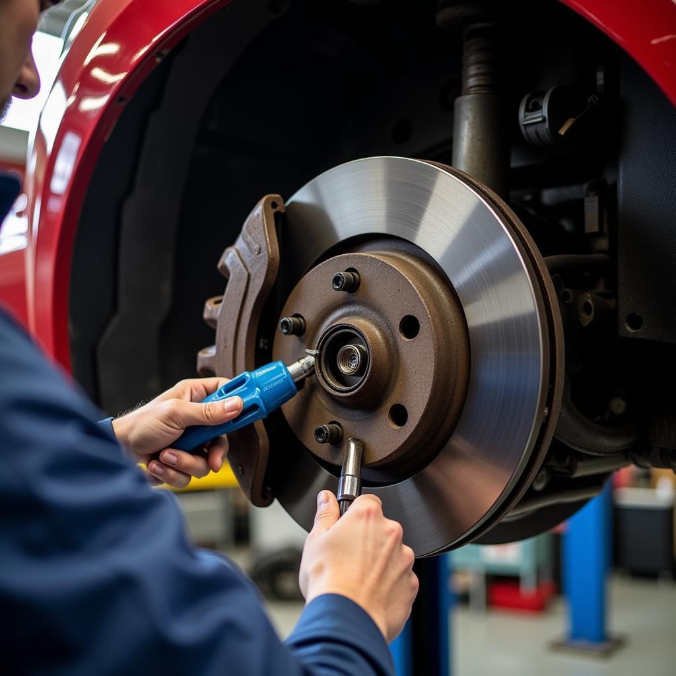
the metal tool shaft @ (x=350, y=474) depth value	91 centimetres
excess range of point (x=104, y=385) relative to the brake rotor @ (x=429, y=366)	41 centimetres
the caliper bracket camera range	100 centimetres
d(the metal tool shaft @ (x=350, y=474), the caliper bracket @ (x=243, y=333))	16 centimetres
